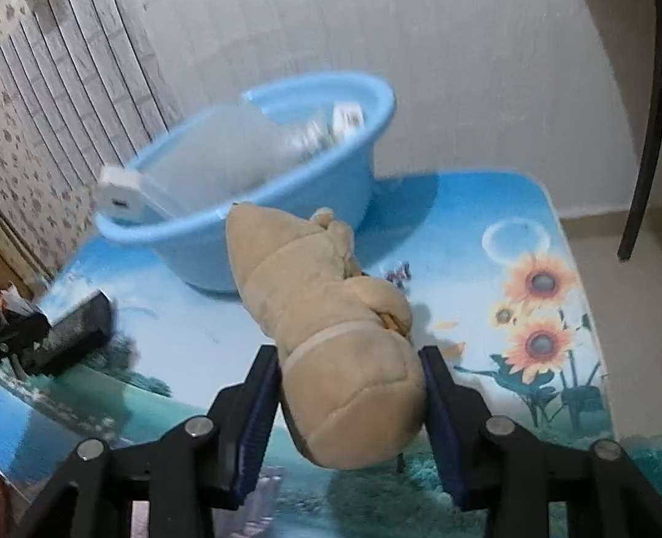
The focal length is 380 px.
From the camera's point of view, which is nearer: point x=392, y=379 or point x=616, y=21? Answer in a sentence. Between point x=392, y=379 and point x=616, y=21, the one that comes first in depth is point x=392, y=379.
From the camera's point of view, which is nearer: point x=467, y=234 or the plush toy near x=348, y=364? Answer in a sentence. Between point x=467, y=234 and the plush toy near x=348, y=364, the one that comes first in depth is the plush toy near x=348, y=364.
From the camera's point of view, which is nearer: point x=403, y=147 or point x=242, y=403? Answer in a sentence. Between point x=403, y=147 and point x=242, y=403, the one that comes first in depth is point x=242, y=403.
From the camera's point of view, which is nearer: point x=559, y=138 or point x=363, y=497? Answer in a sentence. Between point x=559, y=138 and point x=363, y=497, the one that comes first in depth is point x=363, y=497.
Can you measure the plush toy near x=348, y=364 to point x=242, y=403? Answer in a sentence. The estimated distance from point x=242, y=403 to the plush toy near x=348, y=364 is 2.9 cm.
